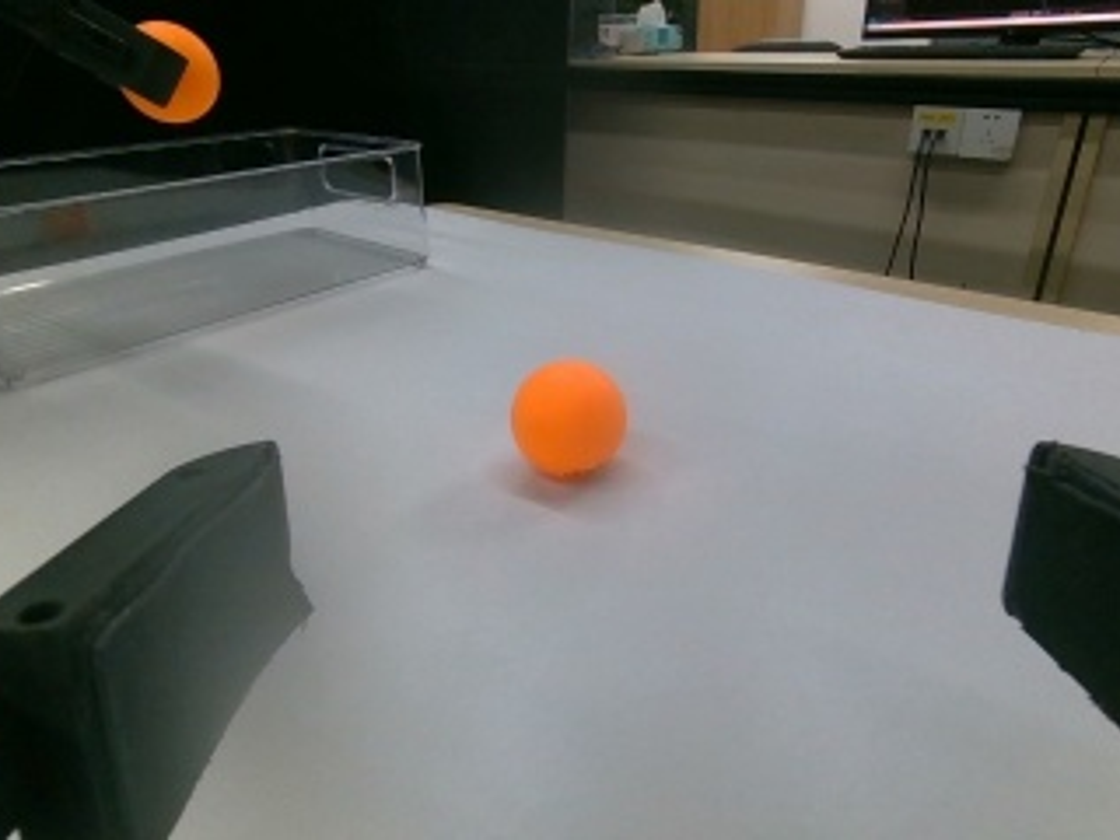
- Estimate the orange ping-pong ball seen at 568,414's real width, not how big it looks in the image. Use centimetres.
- 4 cm
